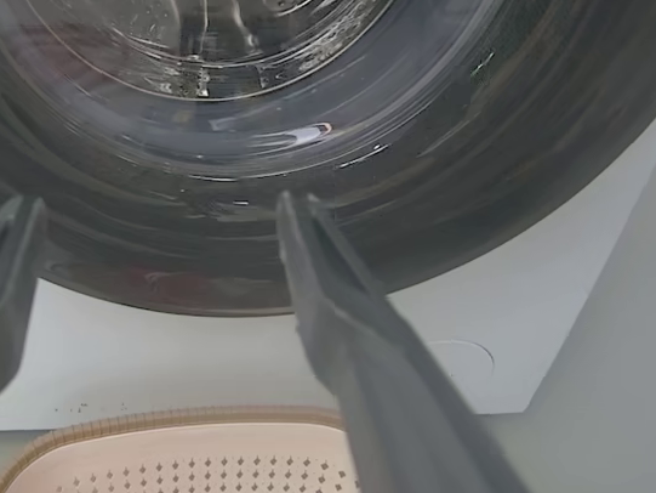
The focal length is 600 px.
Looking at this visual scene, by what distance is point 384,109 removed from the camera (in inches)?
15.47

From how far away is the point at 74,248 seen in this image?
35.8 cm

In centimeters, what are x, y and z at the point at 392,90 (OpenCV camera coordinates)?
(4.0, -10.0, 39.5)

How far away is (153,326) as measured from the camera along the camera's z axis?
1.563ft

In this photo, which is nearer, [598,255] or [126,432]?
[126,432]

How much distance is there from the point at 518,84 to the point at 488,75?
0.016m

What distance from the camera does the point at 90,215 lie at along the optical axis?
352 mm

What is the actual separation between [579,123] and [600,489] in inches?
16.70

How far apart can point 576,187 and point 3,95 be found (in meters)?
0.343

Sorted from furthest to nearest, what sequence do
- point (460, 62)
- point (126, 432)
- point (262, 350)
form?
1. point (262, 350)
2. point (126, 432)
3. point (460, 62)

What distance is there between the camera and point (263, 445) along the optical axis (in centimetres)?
48.0

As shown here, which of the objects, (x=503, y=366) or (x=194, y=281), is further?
(x=503, y=366)

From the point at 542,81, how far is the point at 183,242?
225 mm

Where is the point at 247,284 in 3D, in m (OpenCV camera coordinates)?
(-0.052, 0.025, 0.395)

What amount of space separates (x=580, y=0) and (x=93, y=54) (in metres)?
0.276

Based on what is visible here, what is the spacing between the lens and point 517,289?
0.534 m

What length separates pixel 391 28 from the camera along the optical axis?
1.298 ft

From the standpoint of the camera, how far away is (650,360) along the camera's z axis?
0.785 m

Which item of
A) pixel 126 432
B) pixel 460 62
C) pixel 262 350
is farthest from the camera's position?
pixel 262 350

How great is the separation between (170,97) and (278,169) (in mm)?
92

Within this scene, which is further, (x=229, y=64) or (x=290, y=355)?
(x=290, y=355)

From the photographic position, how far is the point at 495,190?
15.08 inches

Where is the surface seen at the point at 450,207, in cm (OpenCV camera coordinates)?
(7.1, -2.5, 38.5)
